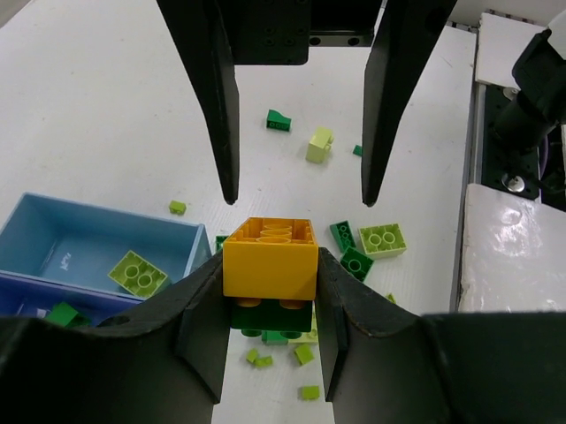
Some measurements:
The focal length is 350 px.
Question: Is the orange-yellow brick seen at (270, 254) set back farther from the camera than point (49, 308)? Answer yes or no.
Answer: no

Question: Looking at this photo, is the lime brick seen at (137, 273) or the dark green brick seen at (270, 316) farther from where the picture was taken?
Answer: the lime brick

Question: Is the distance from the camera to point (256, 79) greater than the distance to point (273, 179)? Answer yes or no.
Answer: yes

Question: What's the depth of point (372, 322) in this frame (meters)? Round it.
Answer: 0.07 m

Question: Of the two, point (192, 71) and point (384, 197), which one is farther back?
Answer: point (384, 197)

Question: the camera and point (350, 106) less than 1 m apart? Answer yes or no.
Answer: yes

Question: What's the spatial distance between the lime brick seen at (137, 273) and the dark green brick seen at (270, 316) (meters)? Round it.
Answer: 0.25 m

